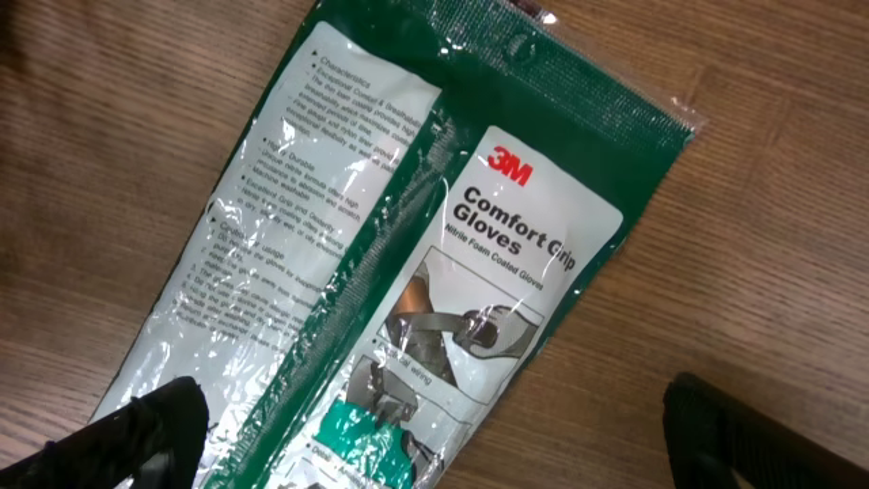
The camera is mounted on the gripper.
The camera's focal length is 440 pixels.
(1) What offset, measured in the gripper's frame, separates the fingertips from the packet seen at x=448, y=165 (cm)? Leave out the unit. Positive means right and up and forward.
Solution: (0.5, 3.0, 8.0)
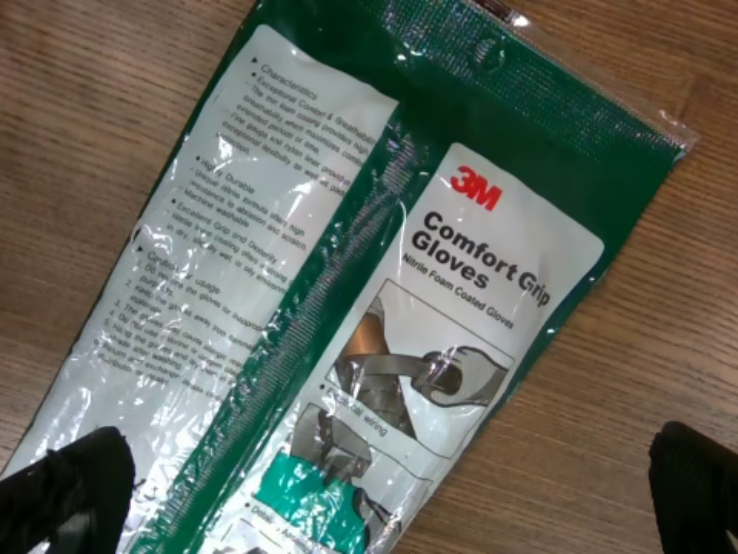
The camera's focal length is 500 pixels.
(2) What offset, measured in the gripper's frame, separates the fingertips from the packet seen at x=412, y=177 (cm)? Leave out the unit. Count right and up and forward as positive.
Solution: (0.7, 3.2, 8.1)
